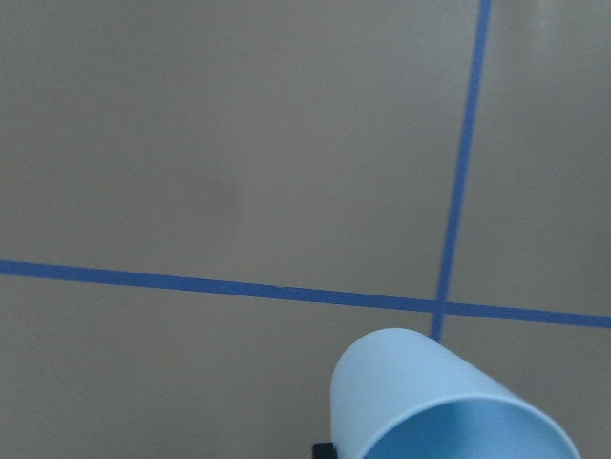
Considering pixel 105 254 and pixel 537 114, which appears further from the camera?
pixel 537 114

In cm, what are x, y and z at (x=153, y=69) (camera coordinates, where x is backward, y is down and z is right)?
(-31.6, -11.6, -10.9)

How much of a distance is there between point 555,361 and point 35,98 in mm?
459

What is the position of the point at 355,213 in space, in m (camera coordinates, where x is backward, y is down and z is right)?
(-0.347, -0.014, 0.039)

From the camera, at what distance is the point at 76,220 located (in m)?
0.312

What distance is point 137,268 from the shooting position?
1.050 ft

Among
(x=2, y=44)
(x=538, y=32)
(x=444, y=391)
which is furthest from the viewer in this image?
(x=538, y=32)

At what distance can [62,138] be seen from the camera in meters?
0.308

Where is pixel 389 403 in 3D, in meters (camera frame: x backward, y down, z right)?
(-0.154, 0.059, 0.029)

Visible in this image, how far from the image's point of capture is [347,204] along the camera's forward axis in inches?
13.60

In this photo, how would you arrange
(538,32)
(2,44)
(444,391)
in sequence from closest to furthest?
1. (444,391)
2. (2,44)
3. (538,32)

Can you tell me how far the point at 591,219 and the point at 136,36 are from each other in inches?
15.62

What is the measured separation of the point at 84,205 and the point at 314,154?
0.170 metres

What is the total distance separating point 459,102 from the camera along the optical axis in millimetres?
358

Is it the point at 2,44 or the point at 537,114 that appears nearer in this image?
the point at 2,44

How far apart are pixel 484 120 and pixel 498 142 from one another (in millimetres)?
21

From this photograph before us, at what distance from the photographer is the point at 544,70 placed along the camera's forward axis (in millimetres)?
370

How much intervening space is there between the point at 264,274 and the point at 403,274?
0.111m

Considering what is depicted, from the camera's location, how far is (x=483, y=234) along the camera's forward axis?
36.7 centimetres

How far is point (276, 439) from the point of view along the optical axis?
34.5 cm

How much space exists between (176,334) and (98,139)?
150 mm

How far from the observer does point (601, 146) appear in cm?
38.4

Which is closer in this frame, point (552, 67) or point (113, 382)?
point (113, 382)
